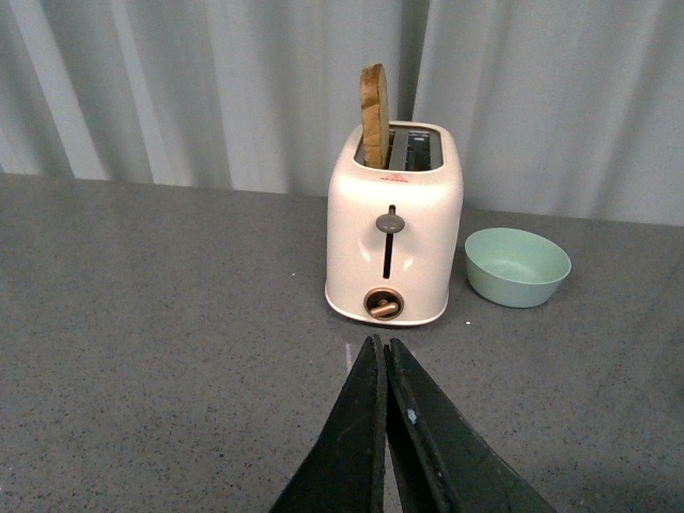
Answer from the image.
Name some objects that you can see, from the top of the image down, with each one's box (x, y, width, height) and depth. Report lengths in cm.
1. bread slice: [360, 63, 29, 106], 39.8 cm
2. white toaster: [325, 122, 138, 204], 34.3 cm
3. mint green bowl: [465, 228, 106, 80], 54.3 cm

